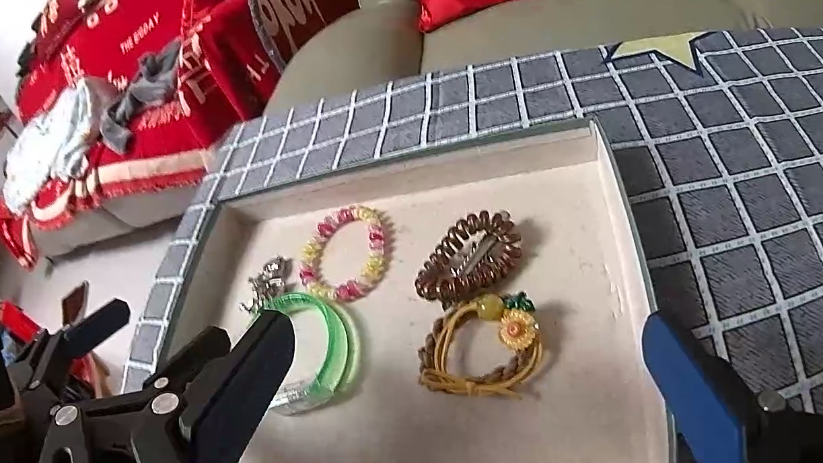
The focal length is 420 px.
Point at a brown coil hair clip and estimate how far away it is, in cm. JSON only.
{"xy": [457, 272], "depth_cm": 21.2}
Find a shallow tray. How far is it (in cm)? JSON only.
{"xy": [573, 461], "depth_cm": 14.7}
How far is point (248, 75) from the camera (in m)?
0.730
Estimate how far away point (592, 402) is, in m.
0.162
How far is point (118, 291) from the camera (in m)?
1.218
